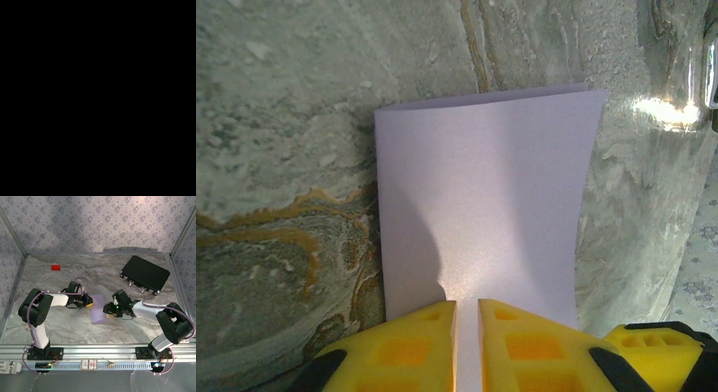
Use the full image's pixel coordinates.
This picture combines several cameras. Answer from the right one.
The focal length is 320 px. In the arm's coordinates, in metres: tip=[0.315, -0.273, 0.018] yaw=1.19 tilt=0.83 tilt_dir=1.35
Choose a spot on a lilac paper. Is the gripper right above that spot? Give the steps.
Lilac paper: pixel (481, 187)
Going straight down, the gripper lands at: (453, 309)
Error right in the picture ~ 0.011 m
Error up in the picture ~ 0.035 m
Picture right, in the arm's axes = (cos(yaw), sin(yaw)) = (cos(1.19), sin(1.19)) = (0.372, 0.928)
Picture up, in the arm's axes = (-sin(yaw), cos(yaw)) = (-0.928, 0.372)
Move = error right * picture right + error up * picture up = 0.011 * (0.372, 0.928) + 0.035 * (-0.928, 0.372) = (-0.028, 0.023) m
Goal = tip + move = (0.315, -0.273) + (-0.028, 0.023) = (0.287, -0.250) m
Length of the move = sqrt((-0.028)**2 + 0.023**2) = 0.036 m
Lined up (within 0.02 m)? 0.036 >= 0.02, so no
